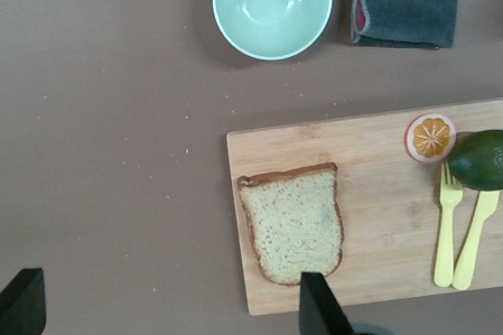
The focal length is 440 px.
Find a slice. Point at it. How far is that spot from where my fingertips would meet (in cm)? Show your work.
Where the fingertips would meet: at (176, 281), depth ~ 16.4 cm
Slice: at (291, 224), depth ~ 51.0 cm
Ahead = object depth - fingertip depth = 51.0 - 16.4 = 34.6 cm
Right of the fingertips ~ 11.4 cm
Down from the fingertips ~ 5.9 cm
Distance = sqrt(ahead**2 + right**2 + down**2) = sqrt(34.6**2 + 11.4**2 + 5.9**2) = 36.9 cm
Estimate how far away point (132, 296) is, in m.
0.56
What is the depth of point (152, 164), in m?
0.52
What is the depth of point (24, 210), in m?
0.54
